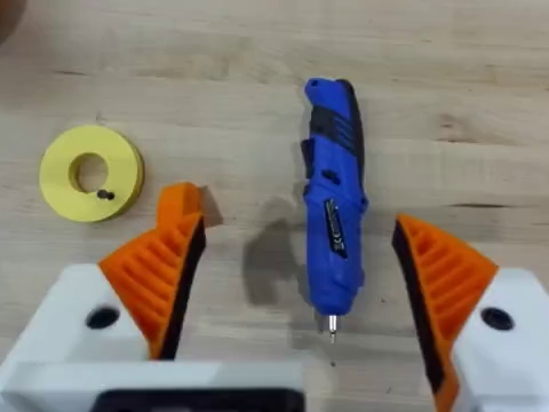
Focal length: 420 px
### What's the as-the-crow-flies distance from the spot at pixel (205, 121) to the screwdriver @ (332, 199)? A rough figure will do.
15 centimeters.

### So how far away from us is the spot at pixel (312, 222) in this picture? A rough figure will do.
35 centimeters.

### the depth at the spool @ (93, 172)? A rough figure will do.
40 centimeters.

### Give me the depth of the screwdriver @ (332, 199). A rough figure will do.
35 centimeters.

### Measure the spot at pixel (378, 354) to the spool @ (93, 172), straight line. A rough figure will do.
31 centimeters.

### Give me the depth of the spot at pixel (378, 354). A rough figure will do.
38 centimeters.

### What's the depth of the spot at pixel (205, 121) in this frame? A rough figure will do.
40 centimeters.

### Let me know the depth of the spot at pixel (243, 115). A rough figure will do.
40 centimeters.

